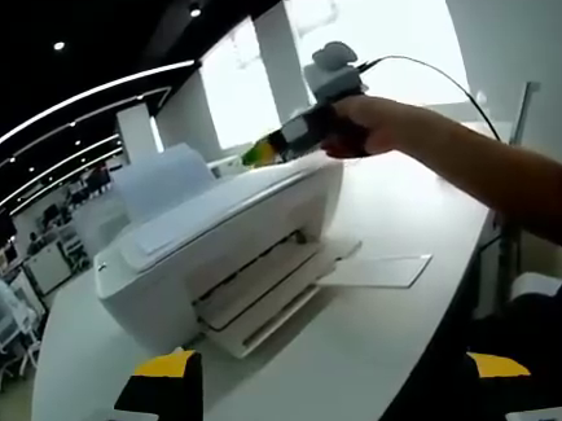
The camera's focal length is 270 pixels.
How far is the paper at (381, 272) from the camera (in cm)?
38.1
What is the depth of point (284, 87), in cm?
295.8
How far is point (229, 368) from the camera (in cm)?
28.0
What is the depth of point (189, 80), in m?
4.14
